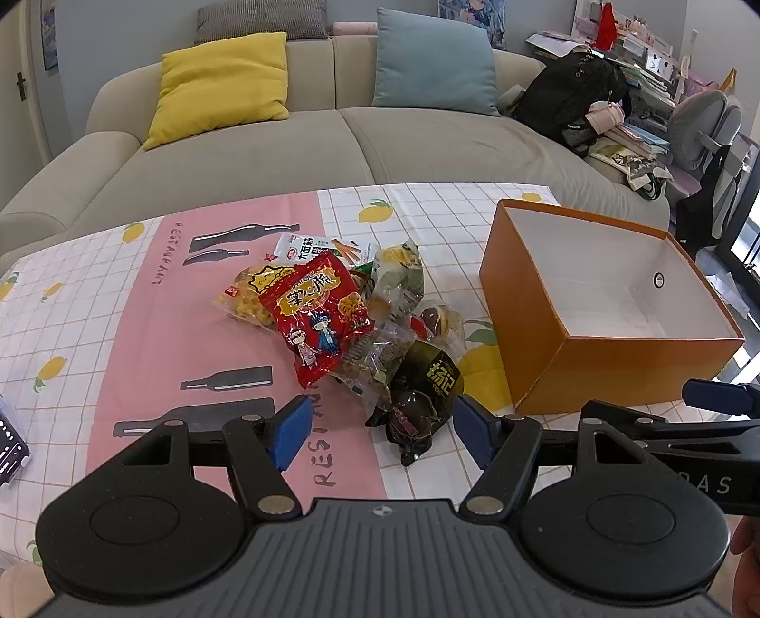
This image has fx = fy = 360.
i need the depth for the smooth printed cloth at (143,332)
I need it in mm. Its depth is about 360 mm.
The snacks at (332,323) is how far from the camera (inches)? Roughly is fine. 12 in from the camera.
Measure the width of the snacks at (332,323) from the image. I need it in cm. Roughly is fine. Roughly 8 cm.
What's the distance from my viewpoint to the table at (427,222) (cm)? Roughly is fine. The table at (427,222) sits about 54 cm away.
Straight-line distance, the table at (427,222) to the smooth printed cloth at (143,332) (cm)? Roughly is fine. Approximately 44 cm.
